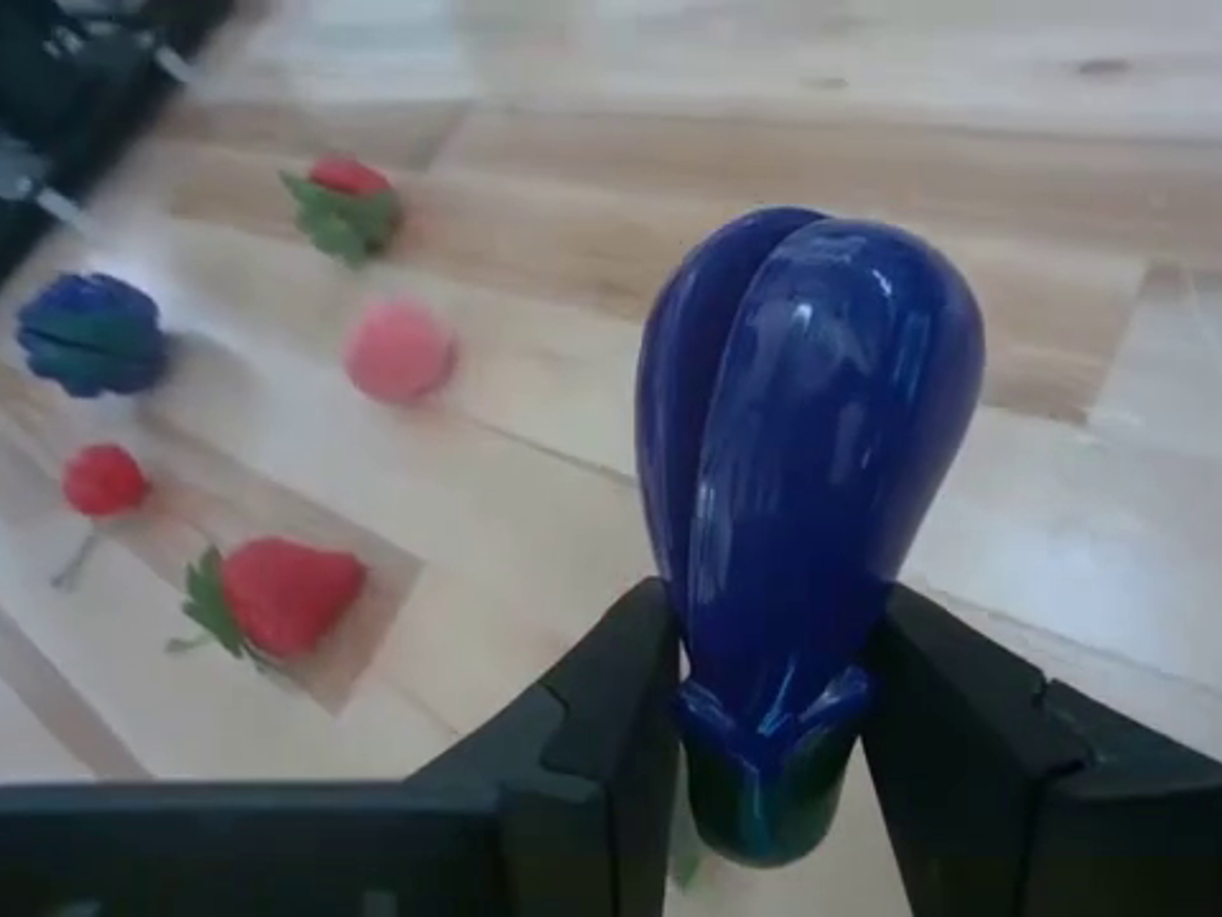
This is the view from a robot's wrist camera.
Copying the photo's arrangement of the glossy purple eggplant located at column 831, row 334 and the strawberry located at column 271, row 594 onto a shelf, which side would the glossy purple eggplant occupy, left or right?
Right
Suppose the glossy purple eggplant moved straight down the image without any sideways drift. Would it end up in the right half of the frame?
Yes
A rope from the camera is just long enough to reach the glossy purple eggplant. Would it reach the strawberry located at column 271, row 594 too?
No
When painting this scene from back to front, would the glossy purple eggplant be painted after the strawberry located at column 271, row 594?
Yes
Scanning this photo from top to bottom, which do you reach first, the strawberry located at column 271, row 594 or the glossy purple eggplant?
The glossy purple eggplant
